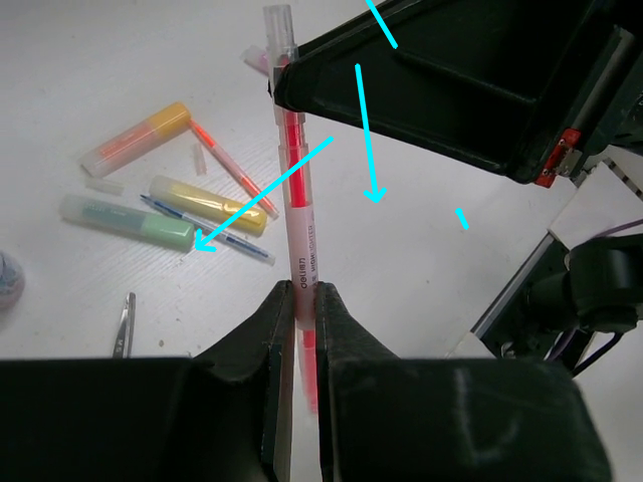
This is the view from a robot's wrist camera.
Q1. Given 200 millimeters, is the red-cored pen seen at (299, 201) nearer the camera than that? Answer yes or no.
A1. yes

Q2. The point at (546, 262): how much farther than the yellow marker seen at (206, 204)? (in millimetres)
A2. 112

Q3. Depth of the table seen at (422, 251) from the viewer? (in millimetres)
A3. 463

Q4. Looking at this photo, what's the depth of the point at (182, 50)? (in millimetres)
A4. 458

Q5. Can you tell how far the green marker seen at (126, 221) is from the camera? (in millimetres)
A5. 363

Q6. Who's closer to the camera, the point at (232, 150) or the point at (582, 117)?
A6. point at (582, 117)

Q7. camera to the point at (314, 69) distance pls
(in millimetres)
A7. 114

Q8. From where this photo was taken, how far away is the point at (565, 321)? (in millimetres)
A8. 426

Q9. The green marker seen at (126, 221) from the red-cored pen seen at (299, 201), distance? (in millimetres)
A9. 294

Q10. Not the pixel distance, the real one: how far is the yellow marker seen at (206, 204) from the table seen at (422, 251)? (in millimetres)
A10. 248

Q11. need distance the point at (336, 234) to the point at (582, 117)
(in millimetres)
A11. 325

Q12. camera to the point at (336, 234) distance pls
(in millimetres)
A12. 437

